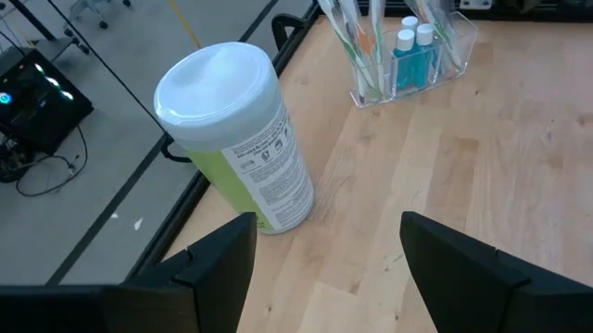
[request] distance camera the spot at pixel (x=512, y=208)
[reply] ~34.1 centimeters
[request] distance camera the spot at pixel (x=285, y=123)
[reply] ~27.2 centimeters
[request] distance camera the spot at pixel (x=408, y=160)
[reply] ~40.6 centimeters
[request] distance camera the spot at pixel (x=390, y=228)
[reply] ~35.7 centimeters
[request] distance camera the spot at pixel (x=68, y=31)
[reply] ~278.5 centimeters
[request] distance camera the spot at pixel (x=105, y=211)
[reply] ~156.5 centimeters
